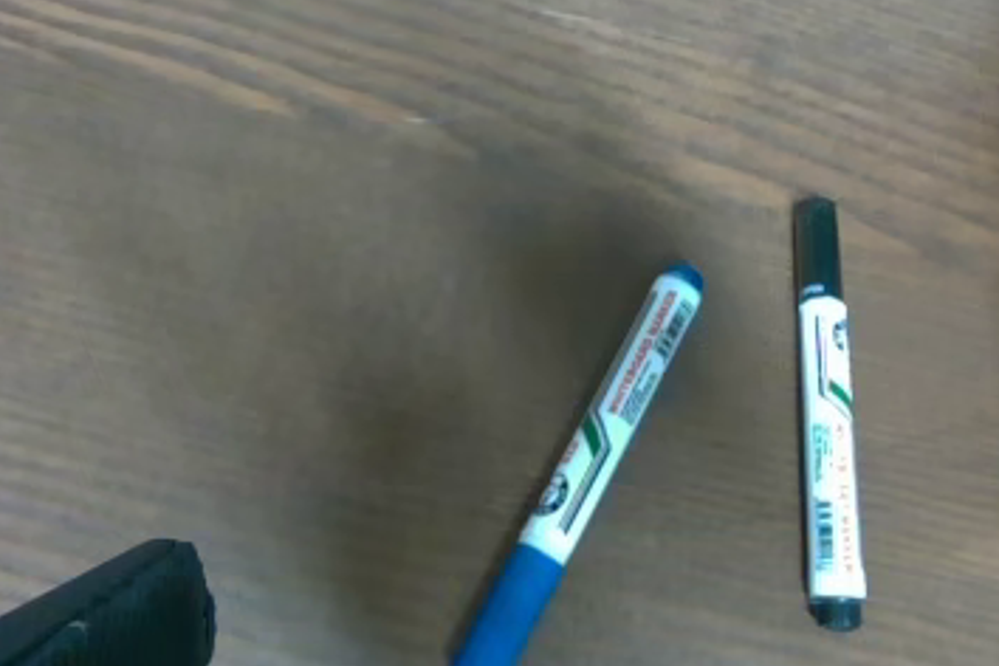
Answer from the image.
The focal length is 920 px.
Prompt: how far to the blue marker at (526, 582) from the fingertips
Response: 16.1 cm.

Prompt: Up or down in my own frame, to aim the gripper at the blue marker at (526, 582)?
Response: Down.

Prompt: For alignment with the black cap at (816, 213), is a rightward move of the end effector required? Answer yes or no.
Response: Yes.

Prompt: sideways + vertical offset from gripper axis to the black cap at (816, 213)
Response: 6.7 cm right / 4.9 cm down.

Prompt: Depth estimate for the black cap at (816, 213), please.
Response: 31.8 cm.

